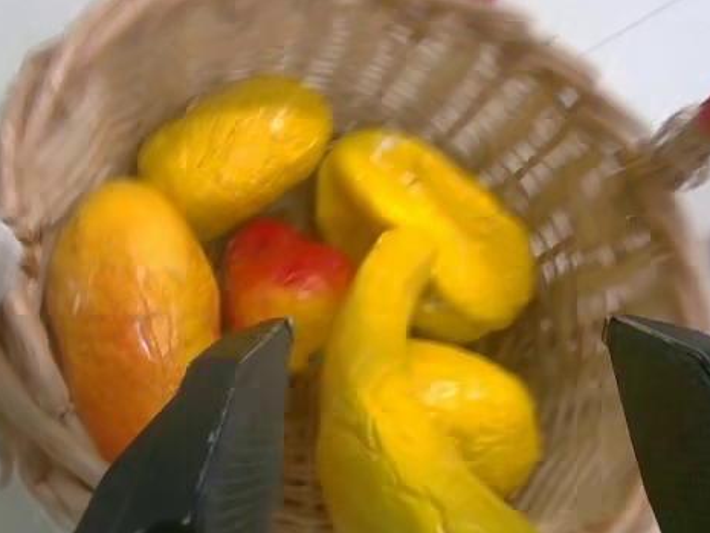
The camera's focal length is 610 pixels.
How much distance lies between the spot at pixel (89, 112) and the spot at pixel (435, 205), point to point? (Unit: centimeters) I get 12.2 centimeters.
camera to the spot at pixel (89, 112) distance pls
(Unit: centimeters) 19.2 centimeters or so.
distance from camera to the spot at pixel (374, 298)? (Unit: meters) Around 0.171 meters.
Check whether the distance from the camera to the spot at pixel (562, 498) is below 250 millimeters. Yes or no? Yes
